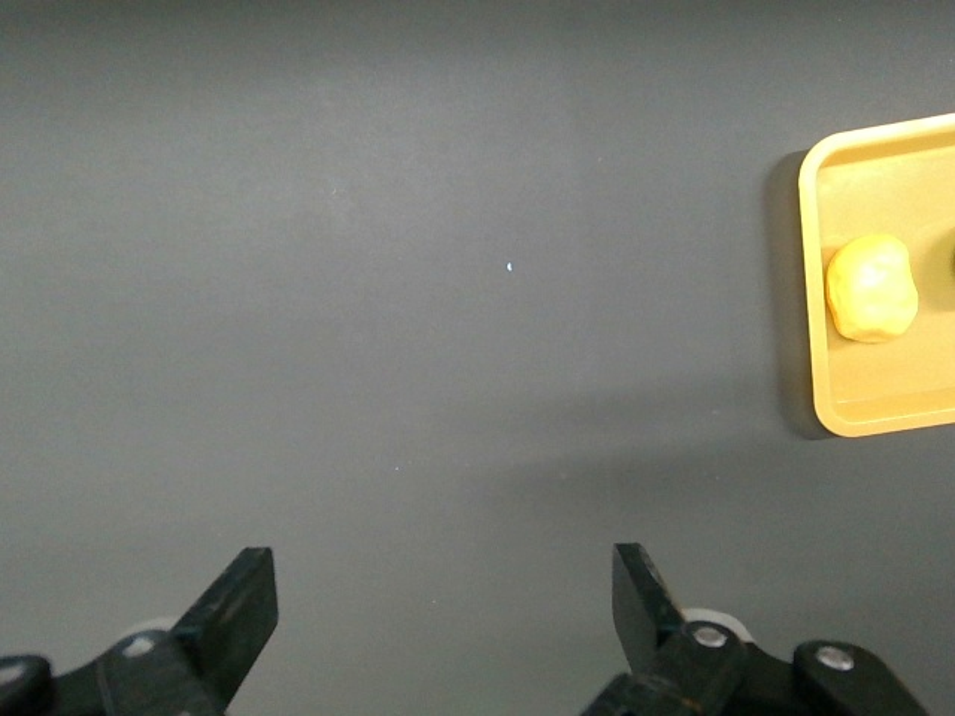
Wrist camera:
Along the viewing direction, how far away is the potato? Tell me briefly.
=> I'd estimate 46.6 centimetres.
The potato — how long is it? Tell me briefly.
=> I'd guess 8.8 centimetres.
